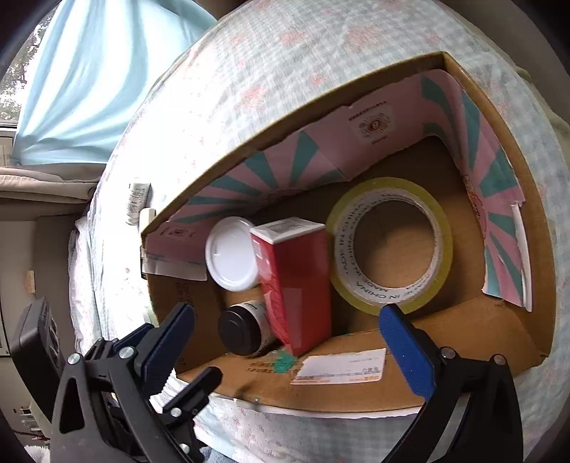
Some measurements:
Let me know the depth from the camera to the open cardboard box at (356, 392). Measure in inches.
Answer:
I'd say 4.0 in.
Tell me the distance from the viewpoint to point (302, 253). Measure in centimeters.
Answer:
It's 14.6 cm away.
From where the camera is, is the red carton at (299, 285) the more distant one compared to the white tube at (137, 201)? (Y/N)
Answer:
N
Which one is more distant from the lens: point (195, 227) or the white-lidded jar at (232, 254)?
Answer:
Point (195, 227).
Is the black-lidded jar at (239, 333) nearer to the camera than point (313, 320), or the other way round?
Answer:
Should be point (313, 320).
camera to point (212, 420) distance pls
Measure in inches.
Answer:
11.9 in from the camera.
